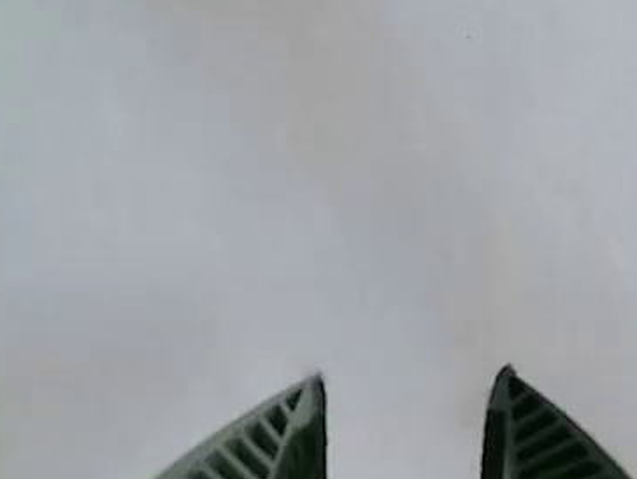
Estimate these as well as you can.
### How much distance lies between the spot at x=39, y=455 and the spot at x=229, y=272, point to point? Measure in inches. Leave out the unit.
3.8

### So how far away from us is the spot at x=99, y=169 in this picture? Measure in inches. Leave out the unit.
10.2

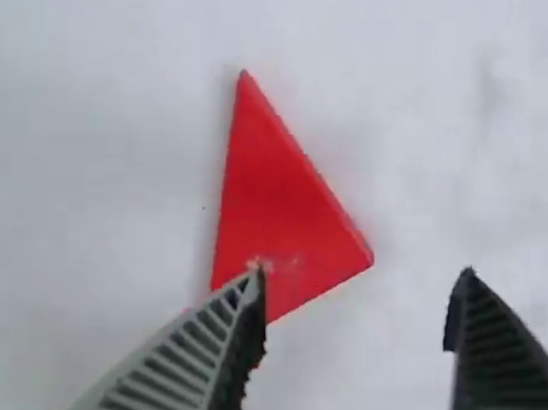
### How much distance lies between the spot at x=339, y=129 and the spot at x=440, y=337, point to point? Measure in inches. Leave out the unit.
3.4

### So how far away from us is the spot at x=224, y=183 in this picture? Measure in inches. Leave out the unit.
6.5

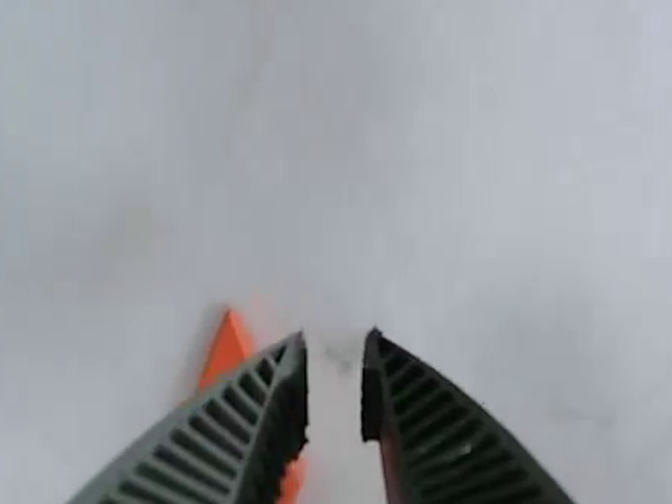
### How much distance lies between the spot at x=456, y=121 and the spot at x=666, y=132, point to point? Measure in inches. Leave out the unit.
2.2

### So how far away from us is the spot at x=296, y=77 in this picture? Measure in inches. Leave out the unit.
7.5

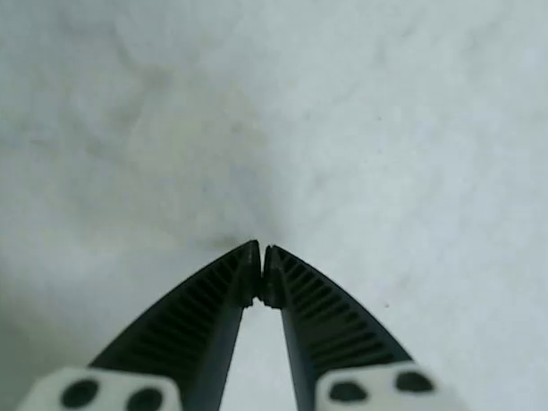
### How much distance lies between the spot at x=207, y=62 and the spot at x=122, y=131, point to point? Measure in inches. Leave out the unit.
1.2

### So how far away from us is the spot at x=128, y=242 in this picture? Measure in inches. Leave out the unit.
4.7

